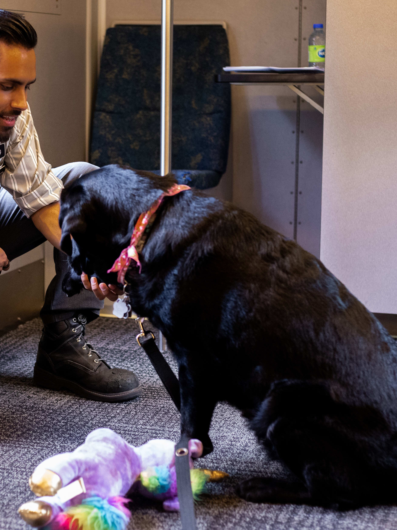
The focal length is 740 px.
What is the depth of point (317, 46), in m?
3.111
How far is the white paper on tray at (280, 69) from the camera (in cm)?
287.9
